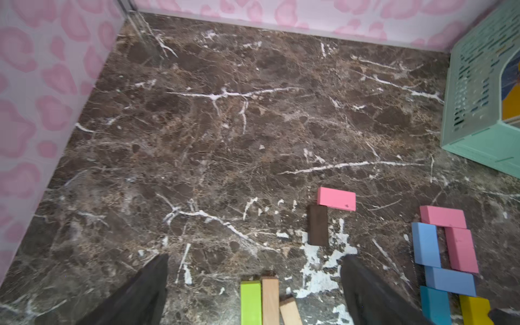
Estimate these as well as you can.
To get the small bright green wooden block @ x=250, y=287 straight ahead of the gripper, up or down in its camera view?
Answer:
down
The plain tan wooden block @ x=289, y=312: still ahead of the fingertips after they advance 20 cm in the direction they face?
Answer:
nope
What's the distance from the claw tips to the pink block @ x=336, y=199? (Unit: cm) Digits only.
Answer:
25.5
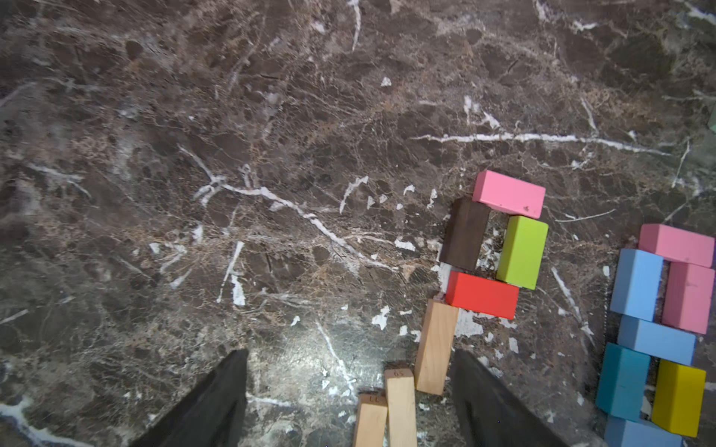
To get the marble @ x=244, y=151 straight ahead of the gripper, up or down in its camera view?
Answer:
up
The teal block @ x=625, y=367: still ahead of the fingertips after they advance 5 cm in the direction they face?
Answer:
yep
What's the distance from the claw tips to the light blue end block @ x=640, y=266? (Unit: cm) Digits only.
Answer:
31.6
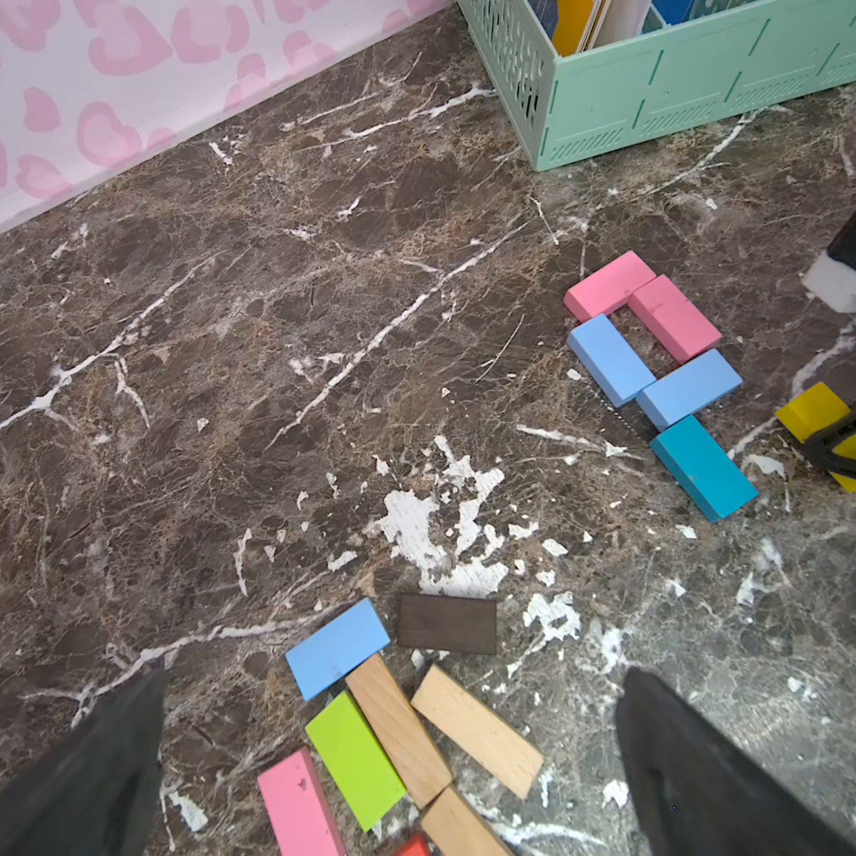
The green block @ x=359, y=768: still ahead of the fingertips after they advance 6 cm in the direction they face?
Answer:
yep
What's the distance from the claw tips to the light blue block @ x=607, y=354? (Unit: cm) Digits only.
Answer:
30.9
